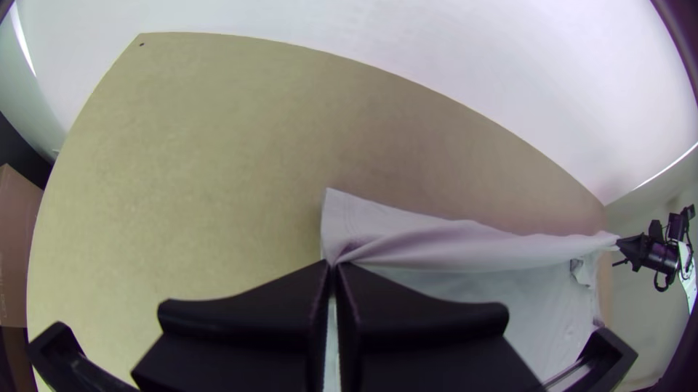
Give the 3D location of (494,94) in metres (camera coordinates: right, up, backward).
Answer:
(0.225, 0.147, -0.275)

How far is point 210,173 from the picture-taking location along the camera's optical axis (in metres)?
0.171

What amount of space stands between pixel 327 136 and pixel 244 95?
85mm

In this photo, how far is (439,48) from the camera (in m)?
0.233

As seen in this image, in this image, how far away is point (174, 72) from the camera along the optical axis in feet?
0.623

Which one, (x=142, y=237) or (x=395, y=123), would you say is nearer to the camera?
(x=142, y=237)

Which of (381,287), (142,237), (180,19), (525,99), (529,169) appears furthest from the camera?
(529,169)

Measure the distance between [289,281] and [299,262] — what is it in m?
0.097

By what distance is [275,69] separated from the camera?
8.73 inches

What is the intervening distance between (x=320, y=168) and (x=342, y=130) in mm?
44

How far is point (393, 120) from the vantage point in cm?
23.9

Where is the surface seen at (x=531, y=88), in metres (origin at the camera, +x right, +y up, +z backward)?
(0.282, 0.158, -0.246)

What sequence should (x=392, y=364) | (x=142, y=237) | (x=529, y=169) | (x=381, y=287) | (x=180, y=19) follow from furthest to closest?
1. (x=529, y=169)
2. (x=180, y=19)
3. (x=142, y=237)
4. (x=381, y=287)
5. (x=392, y=364)

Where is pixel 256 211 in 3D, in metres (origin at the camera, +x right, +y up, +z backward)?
(-0.054, -0.009, -0.171)

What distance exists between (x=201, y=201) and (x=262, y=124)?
0.081m

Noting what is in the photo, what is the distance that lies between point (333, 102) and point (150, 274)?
0.212 metres

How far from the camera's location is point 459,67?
0.251 metres

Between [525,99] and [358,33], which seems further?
[525,99]

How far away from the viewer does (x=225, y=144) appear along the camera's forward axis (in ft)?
0.596

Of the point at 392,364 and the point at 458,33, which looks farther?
the point at 458,33

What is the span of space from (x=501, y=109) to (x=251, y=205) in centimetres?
35.9

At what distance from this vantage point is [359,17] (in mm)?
213

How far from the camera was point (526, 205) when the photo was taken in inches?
10.54
